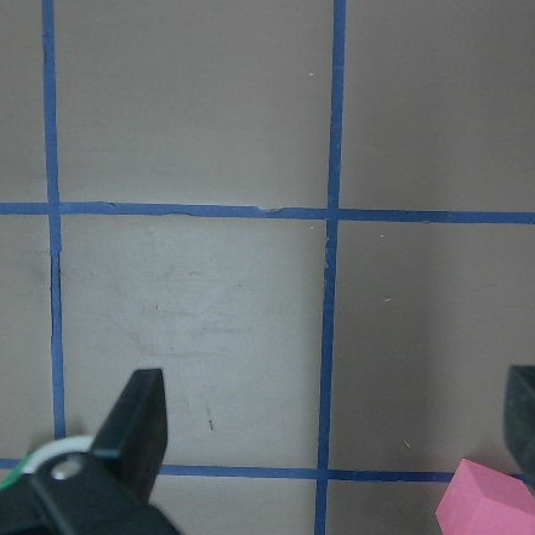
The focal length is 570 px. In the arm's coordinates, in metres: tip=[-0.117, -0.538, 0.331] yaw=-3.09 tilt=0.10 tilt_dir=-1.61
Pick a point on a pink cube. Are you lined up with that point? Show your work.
Pink cube: at (484, 501)
Spot straight below the gripper: (313, 244)
Error right in the image: about 0.132 m
Error up in the image: about -0.200 m
Image right, in the arm's axes = (cos(yaw), sin(yaw)) = (cos(-3.09), sin(-3.09)) = (-0.999, -0.052)
Image up, in the arm's axes = (-sin(yaw), cos(yaw)) = (0.052, -0.999)
Move = error right * image right + error up * image up = 0.132 * (-0.999, -0.052) + (-0.200) * (0.052, -0.999) = (-0.142, 0.193) m
Target = tip + move = (-0.117, -0.538) + (-0.142, 0.193) = (-0.259, -0.345) m
Distance to move = sqrt((-0.142)^2 + 0.193^2) = 0.240 m
Lined up (within 0.02 m)? 0.240 >= 0.02, so no
